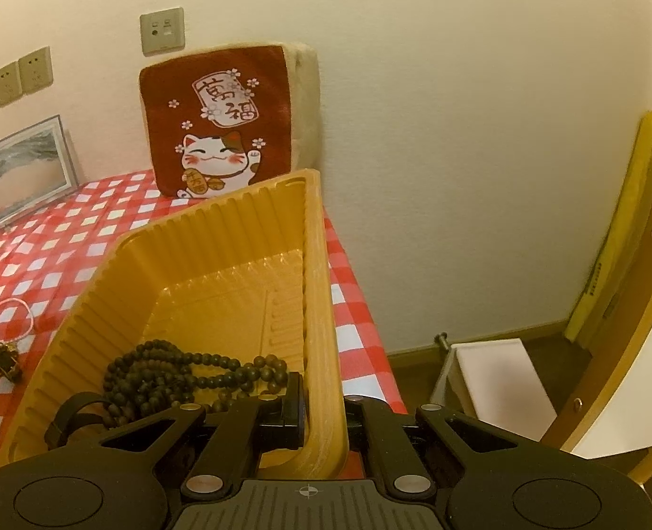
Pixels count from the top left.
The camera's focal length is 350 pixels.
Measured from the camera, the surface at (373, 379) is 24.4 cm away.
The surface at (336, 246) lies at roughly 39.2 cm from the camera.
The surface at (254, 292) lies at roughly 27.4 cm from the camera.
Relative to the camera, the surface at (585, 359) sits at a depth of 118.9 cm.
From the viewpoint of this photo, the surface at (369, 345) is 27.1 cm away.
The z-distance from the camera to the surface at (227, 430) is 7.4 cm.
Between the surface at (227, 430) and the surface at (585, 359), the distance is 164.8 cm.
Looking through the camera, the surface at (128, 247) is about 28.3 cm away.
